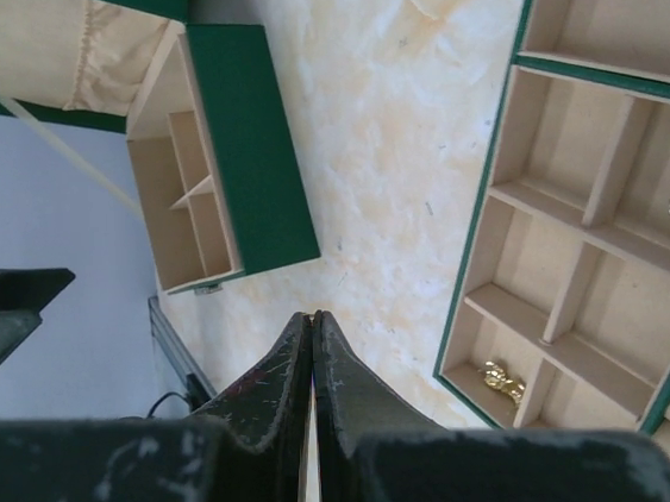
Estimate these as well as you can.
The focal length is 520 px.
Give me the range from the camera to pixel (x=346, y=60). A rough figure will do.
29 cm.

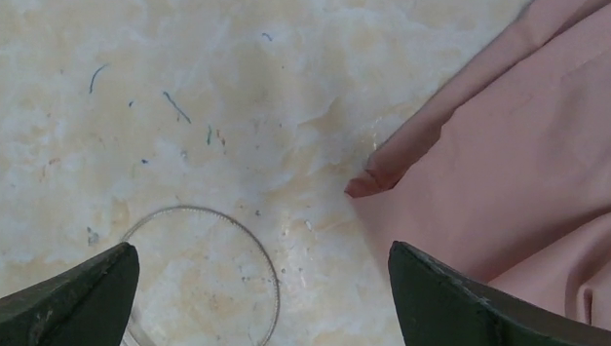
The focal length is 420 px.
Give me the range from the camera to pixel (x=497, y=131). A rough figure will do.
22 cm.

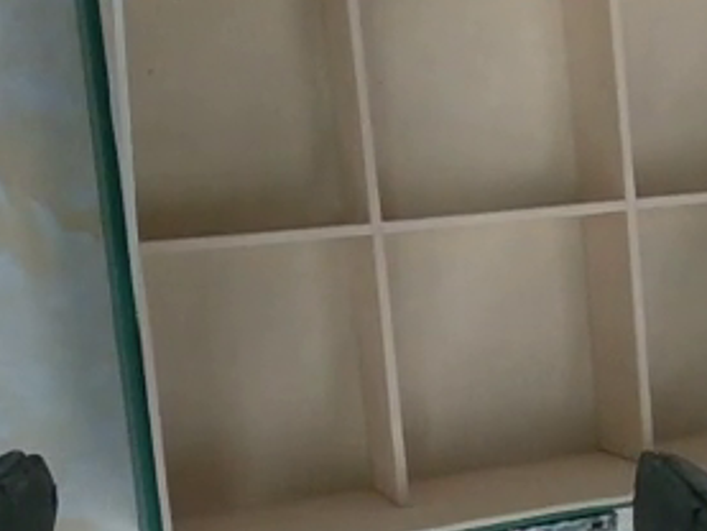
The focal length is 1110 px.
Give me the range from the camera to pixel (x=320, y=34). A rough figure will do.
34 cm.

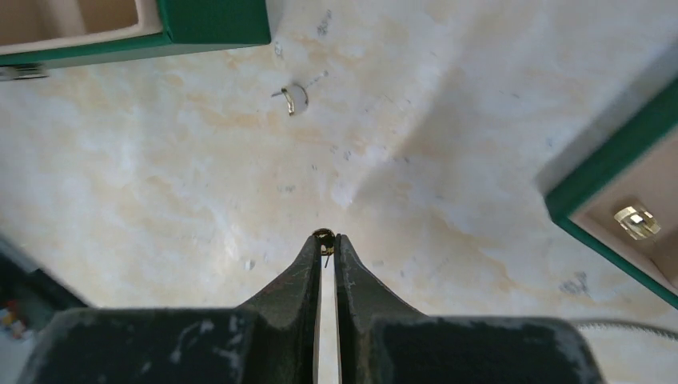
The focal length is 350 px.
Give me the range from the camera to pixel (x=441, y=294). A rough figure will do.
17 cm.

